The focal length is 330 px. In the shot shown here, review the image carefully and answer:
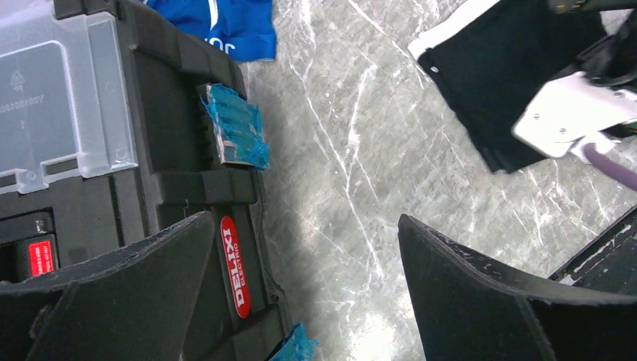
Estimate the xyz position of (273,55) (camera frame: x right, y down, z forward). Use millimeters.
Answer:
(-56, -158, 403)

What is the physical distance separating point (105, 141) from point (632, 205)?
0.498 m

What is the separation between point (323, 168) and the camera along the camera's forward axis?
1.284ft

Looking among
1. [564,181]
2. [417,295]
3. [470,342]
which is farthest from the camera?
[564,181]

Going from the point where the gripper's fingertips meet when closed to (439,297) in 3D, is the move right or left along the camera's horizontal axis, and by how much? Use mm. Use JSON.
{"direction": "right", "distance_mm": 43}

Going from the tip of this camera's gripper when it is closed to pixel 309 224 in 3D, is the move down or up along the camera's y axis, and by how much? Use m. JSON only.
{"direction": "down", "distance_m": 0.033}

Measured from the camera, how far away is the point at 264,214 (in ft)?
1.298

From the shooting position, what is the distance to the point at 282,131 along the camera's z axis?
400 mm

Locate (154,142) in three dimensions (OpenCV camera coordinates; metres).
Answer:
(-0.104, -0.025, 0.205)

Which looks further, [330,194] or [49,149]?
[330,194]

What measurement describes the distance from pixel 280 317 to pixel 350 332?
135 millimetres

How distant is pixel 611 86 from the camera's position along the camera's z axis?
234 millimetres

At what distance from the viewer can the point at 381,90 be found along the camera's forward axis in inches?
15.32

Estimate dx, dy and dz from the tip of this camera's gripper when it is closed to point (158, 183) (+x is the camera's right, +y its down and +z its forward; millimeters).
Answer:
(-91, -17, 47)

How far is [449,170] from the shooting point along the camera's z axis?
14.71 inches

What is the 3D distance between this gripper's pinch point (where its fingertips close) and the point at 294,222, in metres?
0.245

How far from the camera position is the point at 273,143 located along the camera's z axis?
0.401 meters

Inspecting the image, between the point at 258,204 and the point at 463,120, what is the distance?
0.256m

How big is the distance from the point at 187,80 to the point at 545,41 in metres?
0.382

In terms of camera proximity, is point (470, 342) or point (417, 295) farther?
point (417, 295)

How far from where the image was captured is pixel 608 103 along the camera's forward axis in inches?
8.74

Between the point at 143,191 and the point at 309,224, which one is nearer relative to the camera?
the point at 143,191

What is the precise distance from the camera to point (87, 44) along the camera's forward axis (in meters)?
0.204

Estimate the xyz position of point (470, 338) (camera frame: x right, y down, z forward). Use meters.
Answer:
(0.038, 0.038, 0.079)

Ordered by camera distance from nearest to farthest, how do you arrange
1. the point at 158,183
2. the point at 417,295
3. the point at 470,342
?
the point at 470,342 < the point at 417,295 < the point at 158,183

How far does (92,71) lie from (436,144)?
1.086ft

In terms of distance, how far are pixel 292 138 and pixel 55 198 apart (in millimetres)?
247
